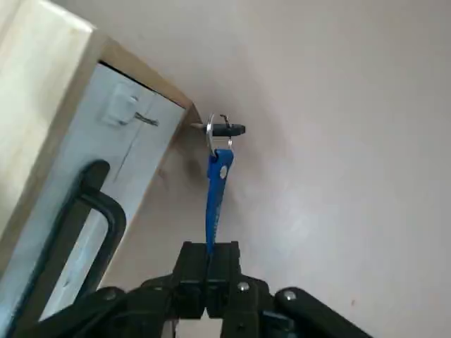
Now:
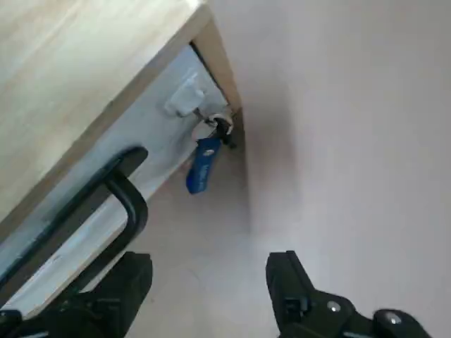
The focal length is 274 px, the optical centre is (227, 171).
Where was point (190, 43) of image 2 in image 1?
[100, 62]
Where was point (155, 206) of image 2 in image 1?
[146, 215]
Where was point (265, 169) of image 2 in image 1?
[231, 150]
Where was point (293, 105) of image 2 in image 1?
[237, 86]
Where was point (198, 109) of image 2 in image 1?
[139, 114]
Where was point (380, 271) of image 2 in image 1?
[360, 207]
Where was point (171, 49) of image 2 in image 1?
[84, 71]
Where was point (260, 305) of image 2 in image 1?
[267, 272]
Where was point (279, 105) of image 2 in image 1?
[225, 91]
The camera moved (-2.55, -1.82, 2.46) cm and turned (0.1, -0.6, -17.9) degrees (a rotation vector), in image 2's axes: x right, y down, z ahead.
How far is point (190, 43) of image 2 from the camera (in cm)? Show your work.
Match in image 1: (100, 62)
Lens distortion: small
Corrected for the turn = (100, 62) rotated by (-0.1, 0.6, 17.9) degrees = (143, 30)
Disparity in x = 143 - 190 = -47 px
Pixels from centre = 143 - 227 = -84 px
Depth = (focal length * move right - pixels from centre * move ahead) / disparity = (274 * (-2.55) - (-84) * 2.46) / (-47) = (-698.7 - (-206.64)) / (-47) = -492.06 / (-47) = 10.5 cm
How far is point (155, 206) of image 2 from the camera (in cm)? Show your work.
Match in image 1: (146, 215)
Lens distortion: small
Corrected for the turn = (146, 215) rotated by (-0.1, 0.6, 17.9) degrees = (139, 189)
Disparity in y = 189 - 206 = -17 px
Pixels from centre = 189 - 171 = 18 px
Depth = (focal length * move down - pixels from centre * move ahead) / disparity = (274 * (-1.82) - 18 * 2.46) / (-17) = (-498.68 - 44.28) / (-17) = -542.96 / (-17) = 31.9 cm
